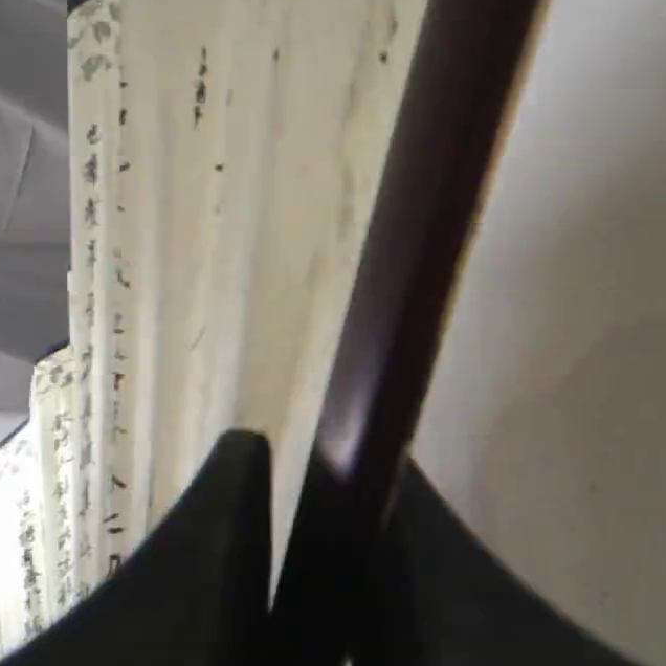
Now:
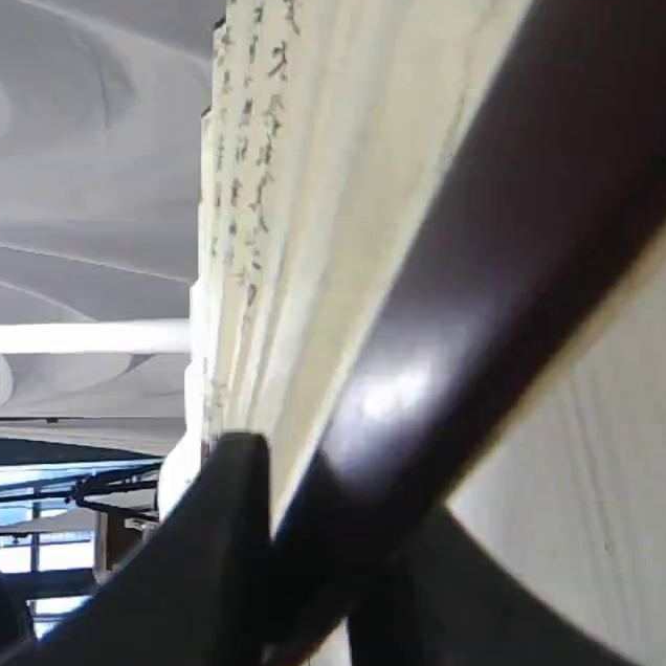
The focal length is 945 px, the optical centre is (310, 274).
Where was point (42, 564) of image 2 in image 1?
out of view
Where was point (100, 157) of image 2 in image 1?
out of view
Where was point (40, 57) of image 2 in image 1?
out of view
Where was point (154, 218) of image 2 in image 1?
out of view
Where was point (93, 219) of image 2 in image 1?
out of view
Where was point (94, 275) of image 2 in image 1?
out of view
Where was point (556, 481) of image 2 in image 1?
out of view
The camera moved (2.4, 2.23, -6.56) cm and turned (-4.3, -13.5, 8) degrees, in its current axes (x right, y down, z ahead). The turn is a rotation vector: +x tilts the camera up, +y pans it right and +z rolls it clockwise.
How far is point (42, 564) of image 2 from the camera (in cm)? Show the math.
Same point in image 1: out of view, so can't triangulate
Estimated depth ~ 433.9 cm
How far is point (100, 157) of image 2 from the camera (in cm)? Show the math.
Same point in image 1: out of view, so can't triangulate
Estimated depth ~ 188.9 cm
